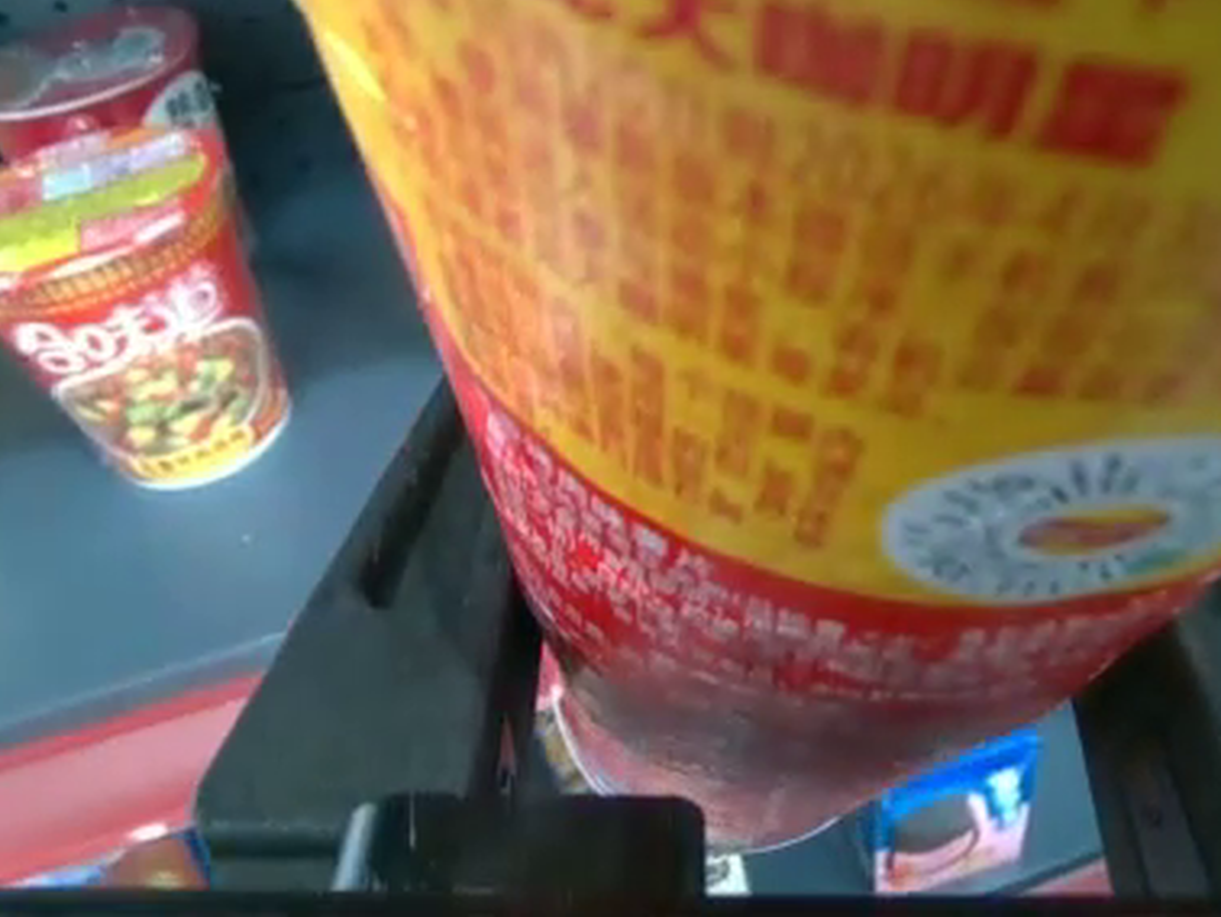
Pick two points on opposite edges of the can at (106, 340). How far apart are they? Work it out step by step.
True size ≈ 12.3 cm
Opposite edges: (54, 145), (146, 485)
Size in pixels = √((146 - 54)² + (485 - 145)²) = 352 px
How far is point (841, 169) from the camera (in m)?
0.04
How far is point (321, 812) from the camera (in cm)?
6.8
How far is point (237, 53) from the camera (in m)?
0.51
